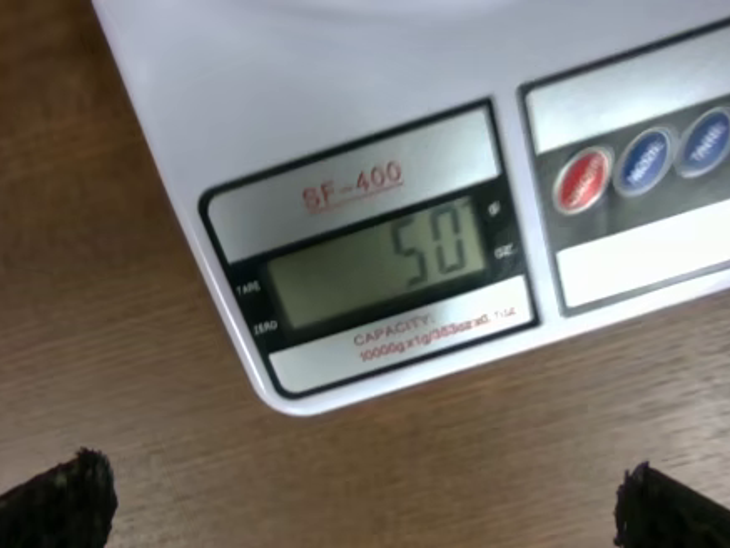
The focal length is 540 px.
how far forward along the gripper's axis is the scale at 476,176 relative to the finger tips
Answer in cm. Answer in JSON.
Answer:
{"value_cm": 5.0}
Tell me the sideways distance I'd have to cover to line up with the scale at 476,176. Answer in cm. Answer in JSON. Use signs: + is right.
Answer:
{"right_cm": 2.3}
